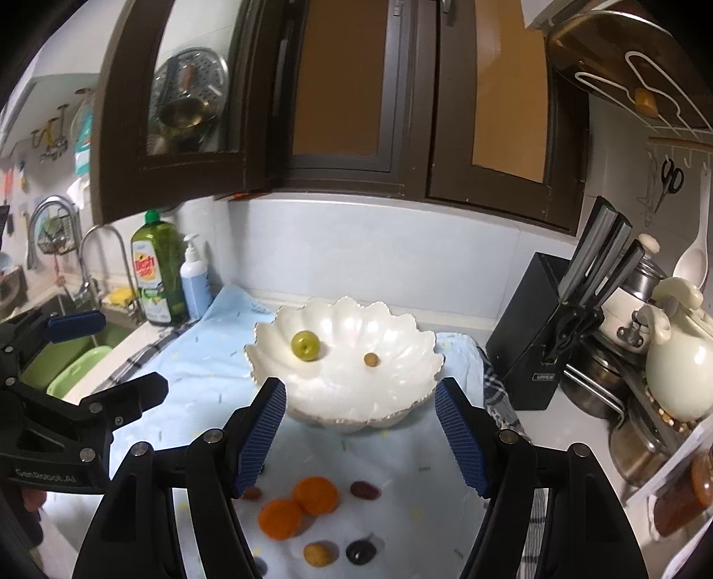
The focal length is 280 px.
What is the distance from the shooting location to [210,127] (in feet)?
1.248

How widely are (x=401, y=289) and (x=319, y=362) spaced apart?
0.657ft

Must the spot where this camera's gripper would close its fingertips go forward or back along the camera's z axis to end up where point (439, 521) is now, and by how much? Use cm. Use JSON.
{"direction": "forward", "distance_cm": 8.2}

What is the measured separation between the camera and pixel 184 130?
343mm

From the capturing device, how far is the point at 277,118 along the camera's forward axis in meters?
0.504

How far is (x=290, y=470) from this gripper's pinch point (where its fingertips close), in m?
0.218

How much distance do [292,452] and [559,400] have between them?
44.7cm

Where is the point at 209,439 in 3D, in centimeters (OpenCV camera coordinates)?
(-4.7, 4.2, 6.9)

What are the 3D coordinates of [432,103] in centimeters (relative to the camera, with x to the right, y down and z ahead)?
(13.3, -37.7, 39.5)

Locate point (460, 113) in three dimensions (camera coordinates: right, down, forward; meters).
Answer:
(0.187, -0.359, 0.394)

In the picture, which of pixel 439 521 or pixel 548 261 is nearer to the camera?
pixel 439 521

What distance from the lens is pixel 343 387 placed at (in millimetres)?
392

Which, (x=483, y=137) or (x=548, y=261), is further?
(x=483, y=137)

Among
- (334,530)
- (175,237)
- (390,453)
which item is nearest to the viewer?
(334,530)

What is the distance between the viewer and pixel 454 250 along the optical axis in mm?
457

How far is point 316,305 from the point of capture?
1.617ft

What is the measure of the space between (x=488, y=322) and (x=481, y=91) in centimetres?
47.0

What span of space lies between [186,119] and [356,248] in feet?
1.356

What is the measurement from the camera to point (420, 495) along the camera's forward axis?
0.243 metres

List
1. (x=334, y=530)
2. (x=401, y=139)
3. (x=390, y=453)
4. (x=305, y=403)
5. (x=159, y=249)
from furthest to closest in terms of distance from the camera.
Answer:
(x=401, y=139), (x=159, y=249), (x=305, y=403), (x=390, y=453), (x=334, y=530)

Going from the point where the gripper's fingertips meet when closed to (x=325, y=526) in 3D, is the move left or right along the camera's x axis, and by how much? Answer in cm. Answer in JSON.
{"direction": "left", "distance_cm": 3.7}

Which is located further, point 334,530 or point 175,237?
point 175,237

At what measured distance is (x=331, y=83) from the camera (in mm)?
463

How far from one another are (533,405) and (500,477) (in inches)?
15.61

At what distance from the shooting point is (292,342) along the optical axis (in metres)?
0.427

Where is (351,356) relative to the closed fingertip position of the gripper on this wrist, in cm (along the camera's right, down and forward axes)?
(-1.6, 4.8, 32.8)

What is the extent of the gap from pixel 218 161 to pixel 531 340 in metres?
0.542
